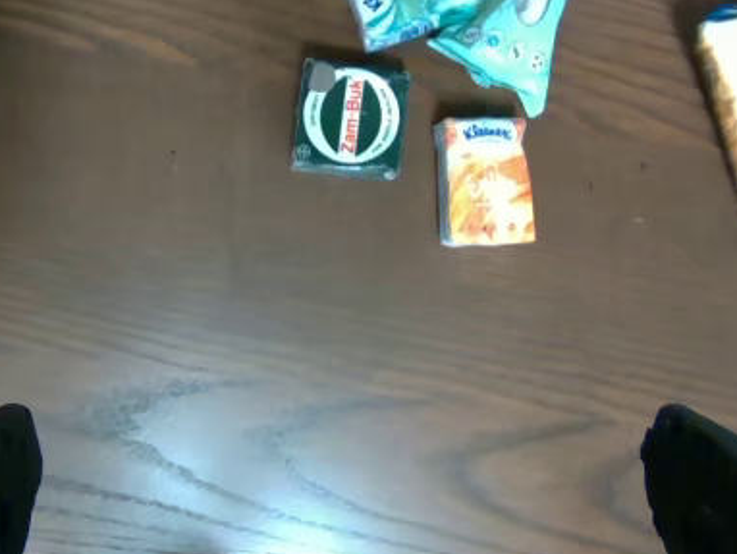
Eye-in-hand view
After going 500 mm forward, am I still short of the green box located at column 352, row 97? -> no
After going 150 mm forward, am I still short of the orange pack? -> yes
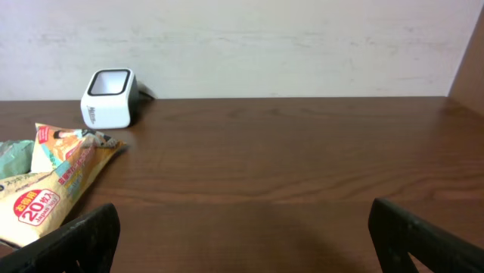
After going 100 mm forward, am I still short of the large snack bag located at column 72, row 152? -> yes
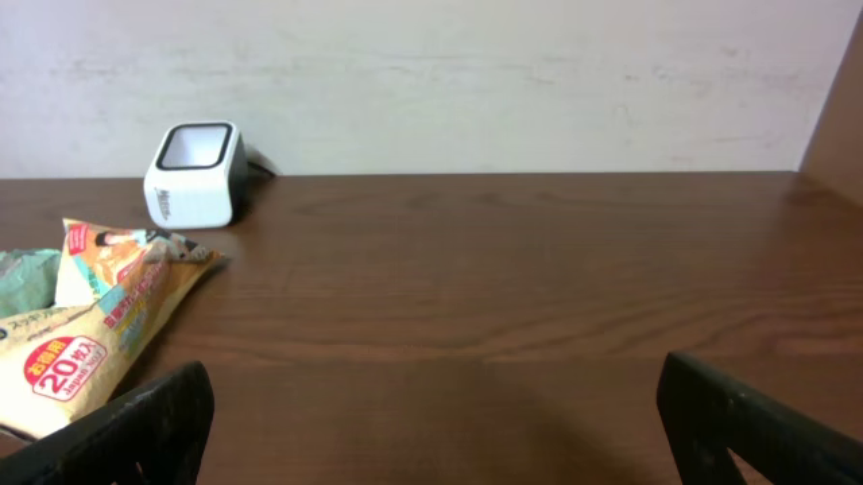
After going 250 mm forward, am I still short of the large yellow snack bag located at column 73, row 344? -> no
